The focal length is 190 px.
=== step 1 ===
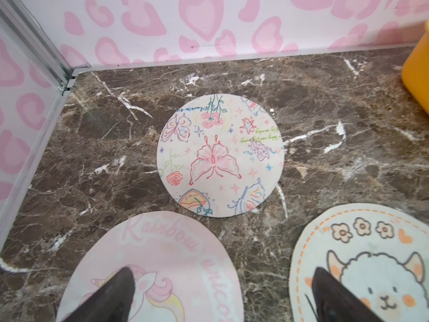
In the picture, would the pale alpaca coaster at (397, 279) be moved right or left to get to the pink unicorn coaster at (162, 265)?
left

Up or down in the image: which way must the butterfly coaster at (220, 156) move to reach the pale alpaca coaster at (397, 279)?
down

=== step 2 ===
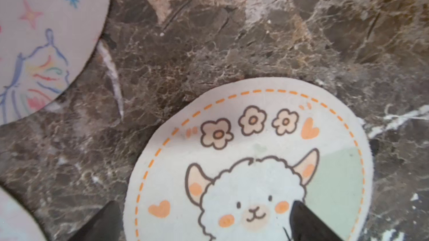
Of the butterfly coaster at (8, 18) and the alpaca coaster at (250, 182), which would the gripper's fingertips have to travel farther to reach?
butterfly coaster

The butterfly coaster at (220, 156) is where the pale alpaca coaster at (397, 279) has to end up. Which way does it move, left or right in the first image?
left

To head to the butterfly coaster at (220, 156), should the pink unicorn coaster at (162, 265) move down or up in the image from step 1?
up

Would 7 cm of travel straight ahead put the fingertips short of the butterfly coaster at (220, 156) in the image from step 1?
yes

